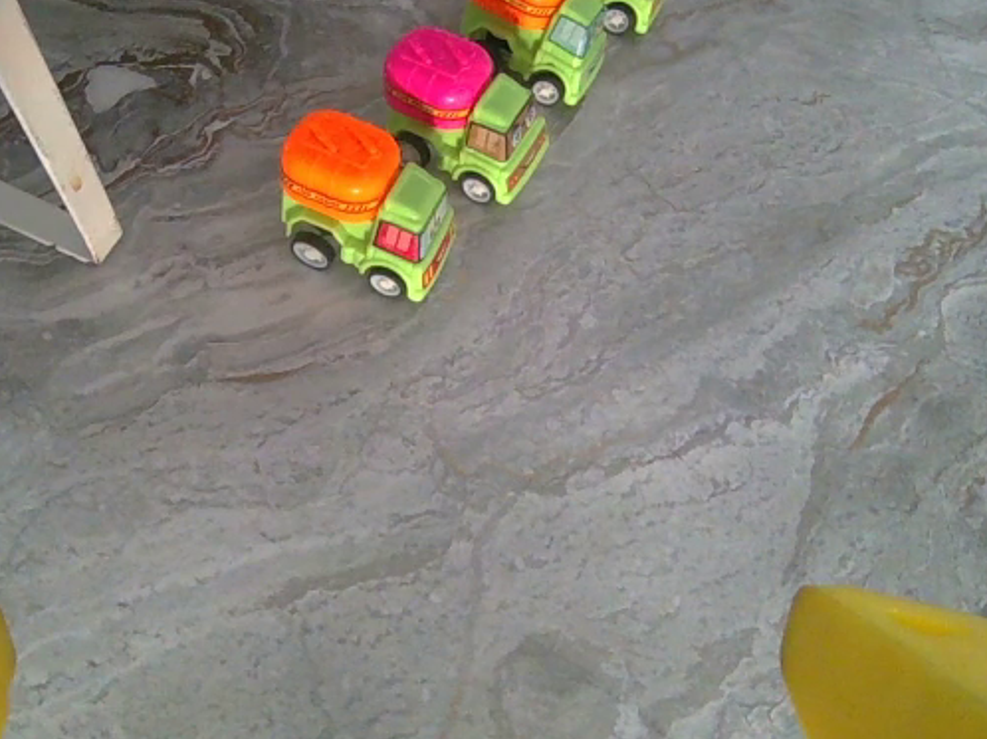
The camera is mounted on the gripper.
### From the tips of the fingers, how far forward along the approach axis is the pink-top truck at [464, 115]?
approximately 15.8 cm

### How far should the hand move laterally to line up with the pink-top truck at [464, 115]?
right: 2.1 cm

### In the eye-in-hand camera, how far vertically is the pink-top truck at [464, 115] from the gripper's approach line?
up: 3.5 cm

